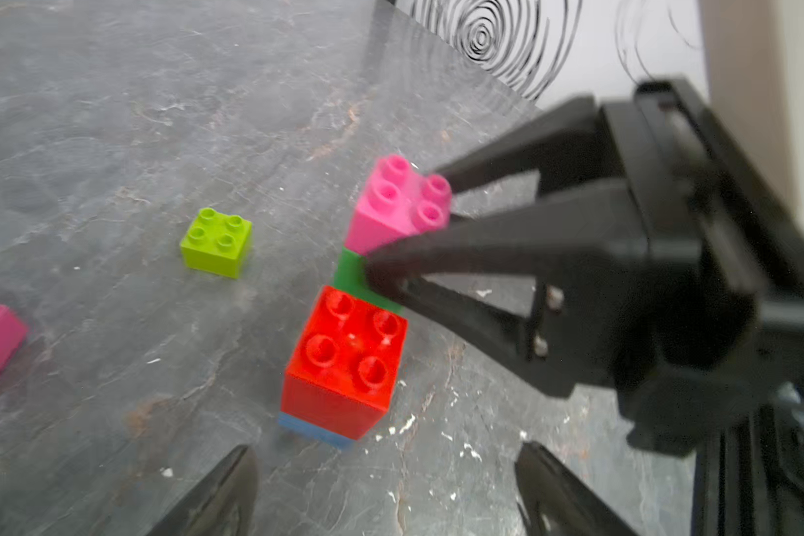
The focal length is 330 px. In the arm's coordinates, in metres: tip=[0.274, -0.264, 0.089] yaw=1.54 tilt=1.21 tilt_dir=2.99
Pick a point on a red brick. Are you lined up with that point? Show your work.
Red brick: pixel (346, 353)
Going straight down, the gripper lands at: (331, 518)
Offset right in the picture ≈ -0.017 m (as if seen from straight overhead; perspective puts the point's pixel right of the landing spot)
Offset up in the picture ≈ 0.026 m
Picture right, in the arm's axes = (cos(yaw), sin(yaw)) = (cos(1.54), sin(1.54)) = (0.031, 1.000)
Picture up, in the arm's axes = (-sin(yaw), cos(yaw)) = (-1.000, 0.031)
Move = offset right × picture right + offset up × picture up = -0.017 × (0.031, 1.000) + 0.026 × (-1.000, 0.031) = (-0.027, -0.016) m
Goal = tip + move = (0.274, -0.264) + (-0.027, -0.016) = (0.247, -0.280) m
Length of the move = √((-0.027)² + (-0.016)²) = 0.031 m
Lined up (within 0.02 m)? 0.031 ≥ 0.02, so no
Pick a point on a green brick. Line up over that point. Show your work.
Green brick: pixel (349, 274)
Going straight down, the gripper lands at: (331, 518)
Offset right in the picture ≈ -0.017 m (as if seen from straight overhead; perspective puts the point's pixel right of the landing spot)
Offset up in the picture ≈ 0.063 m
Picture right, in the arm's axes = (cos(yaw), sin(yaw)) = (cos(1.54), sin(1.54)) = (0.031, 1.000)
Picture up, in the arm's axes = (-sin(yaw), cos(yaw)) = (-1.000, 0.031)
Move = offset right × picture right + offset up × picture up = -0.017 × (0.031, 1.000) + 0.063 × (-1.000, 0.031) = (-0.064, -0.015) m
Goal = tip + move = (0.274, -0.264) + (-0.064, -0.015) = (0.210, -0.279) m
Length of the move = √((-0.064)² + (-0.015)²) = 0.066 m
Already lined up (within 0.02 m)? 0.066 ≥ 0.02, so no
